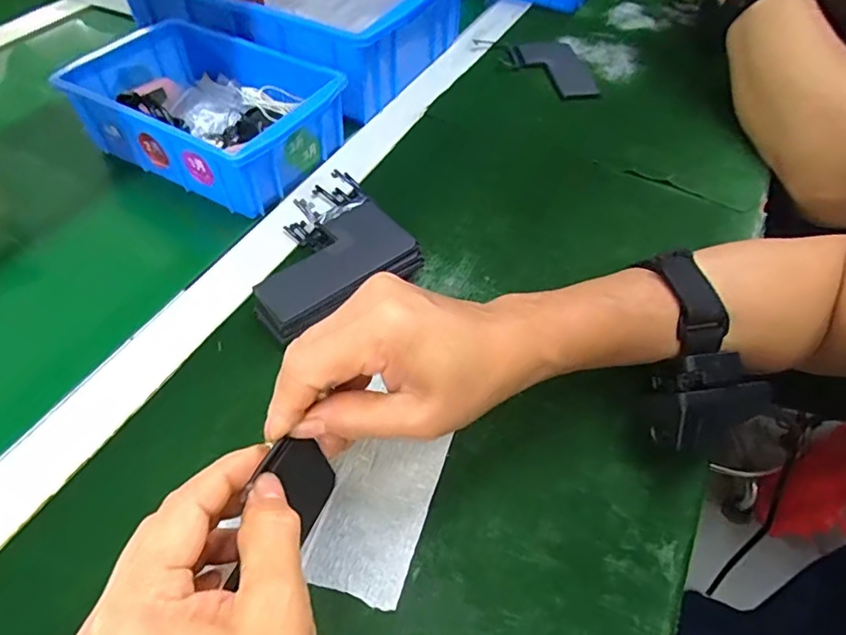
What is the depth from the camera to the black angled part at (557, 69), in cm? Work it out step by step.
Edges: (524, 43), (598, 96)
Actual span across the view ≈ 9.5 cm
Apparent span = √((598 − 524)² + (96 − 43)²) = 91 px
Focal length ≈ 530 px
Distance = focal length × actual span ÷ apparent span = 530 × 9.5 ÷ 91 = 55.3 cm
